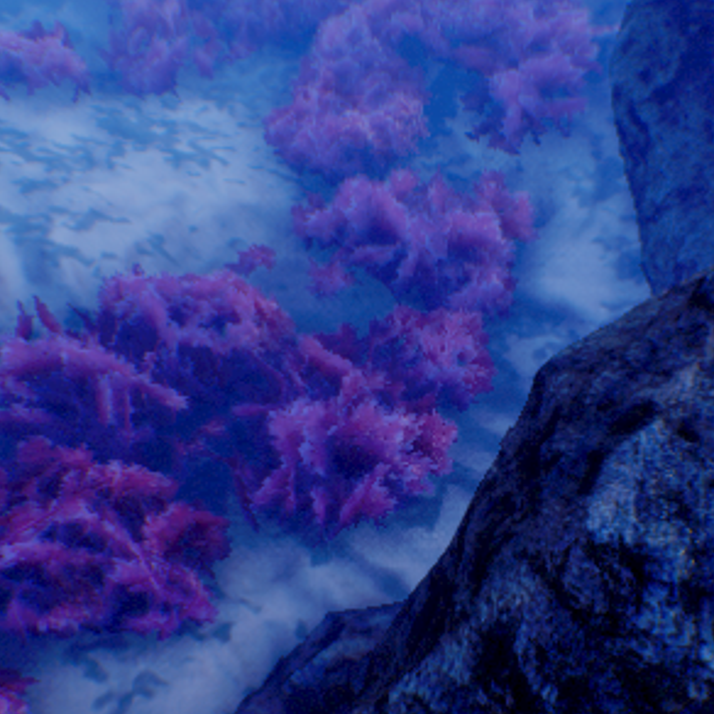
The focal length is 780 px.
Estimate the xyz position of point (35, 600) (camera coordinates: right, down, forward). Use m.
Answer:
(-1.73, 1.36, 4.35)

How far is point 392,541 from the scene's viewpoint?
5.20 metres

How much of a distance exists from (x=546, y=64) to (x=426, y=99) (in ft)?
4.55

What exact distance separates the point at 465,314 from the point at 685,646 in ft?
16.0

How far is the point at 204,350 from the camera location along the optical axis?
5.96 metres

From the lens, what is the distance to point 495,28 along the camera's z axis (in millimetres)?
8476

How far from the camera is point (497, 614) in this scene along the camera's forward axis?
201cm

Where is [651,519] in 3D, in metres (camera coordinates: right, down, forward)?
(0.75, 0.41, 1.87)

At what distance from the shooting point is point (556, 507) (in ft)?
6.91

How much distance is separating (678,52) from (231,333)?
3.76m

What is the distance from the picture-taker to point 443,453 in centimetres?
545

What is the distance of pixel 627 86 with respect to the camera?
6.00 metres

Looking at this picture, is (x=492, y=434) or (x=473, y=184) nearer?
(x=492, y=434)

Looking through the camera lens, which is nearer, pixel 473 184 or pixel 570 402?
pixel 570 402

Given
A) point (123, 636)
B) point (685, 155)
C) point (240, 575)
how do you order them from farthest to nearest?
point (685, 155) > point (240, 575) > point (123, 636)

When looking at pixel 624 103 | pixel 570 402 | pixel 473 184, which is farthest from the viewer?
pixel 473 184

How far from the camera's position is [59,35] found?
887 centimetres

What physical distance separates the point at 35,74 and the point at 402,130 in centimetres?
373

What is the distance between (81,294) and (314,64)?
3677 millimetres

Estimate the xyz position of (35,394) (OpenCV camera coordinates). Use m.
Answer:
(-2.02, 0.29, 5.28)

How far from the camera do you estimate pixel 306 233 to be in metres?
7.37

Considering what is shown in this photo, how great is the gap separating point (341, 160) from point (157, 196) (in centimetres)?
178

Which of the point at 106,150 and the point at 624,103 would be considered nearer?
the point at 624,103
